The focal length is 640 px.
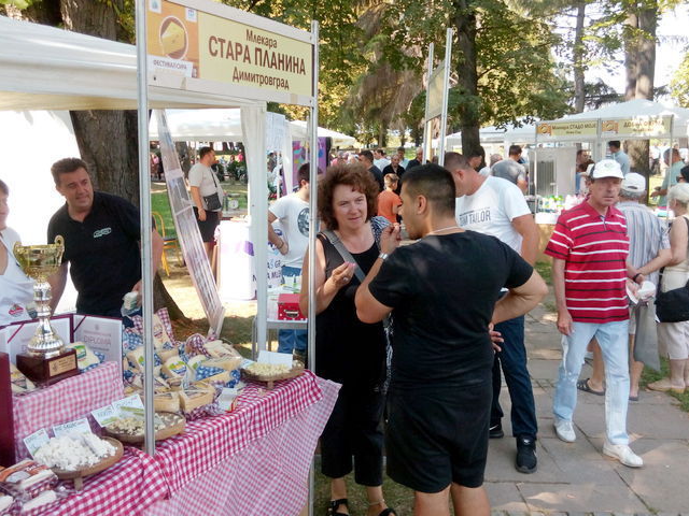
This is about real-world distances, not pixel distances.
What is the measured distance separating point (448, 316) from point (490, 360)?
13.5 inches

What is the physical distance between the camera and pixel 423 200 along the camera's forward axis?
2.44 metres

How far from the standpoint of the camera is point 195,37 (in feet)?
7.39

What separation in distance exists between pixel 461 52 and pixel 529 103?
2132 millimetres

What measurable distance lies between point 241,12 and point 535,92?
40.3 feet

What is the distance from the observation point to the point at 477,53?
41.0ft

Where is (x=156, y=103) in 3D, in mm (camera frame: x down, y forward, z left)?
(-1003, 4099, 1220)

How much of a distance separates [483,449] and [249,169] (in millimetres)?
2317

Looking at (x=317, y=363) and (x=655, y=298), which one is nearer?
(x=317, y=363)

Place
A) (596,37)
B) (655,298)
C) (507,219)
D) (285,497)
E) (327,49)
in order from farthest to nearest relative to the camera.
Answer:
(596,37)
(327,49)
(655,298)
(507,219)
(285,497)

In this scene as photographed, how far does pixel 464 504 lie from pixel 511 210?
2007mm

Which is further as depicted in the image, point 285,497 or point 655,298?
point 655,298

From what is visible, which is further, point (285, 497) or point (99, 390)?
point (285, 497)

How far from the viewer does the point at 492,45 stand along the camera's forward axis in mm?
12629

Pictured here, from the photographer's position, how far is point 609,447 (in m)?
4.18

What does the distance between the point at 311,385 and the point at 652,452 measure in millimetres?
2660

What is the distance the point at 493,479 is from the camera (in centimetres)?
386

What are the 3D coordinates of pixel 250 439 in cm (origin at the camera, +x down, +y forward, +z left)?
(75, 261, 39)

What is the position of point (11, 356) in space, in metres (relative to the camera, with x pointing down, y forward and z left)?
(0.35, 2.24, 1.19)

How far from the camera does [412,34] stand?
11791mm

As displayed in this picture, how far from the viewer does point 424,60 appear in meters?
13.4

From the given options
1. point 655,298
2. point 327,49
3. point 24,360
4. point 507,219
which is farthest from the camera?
point 327,49

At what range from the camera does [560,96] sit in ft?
43.5
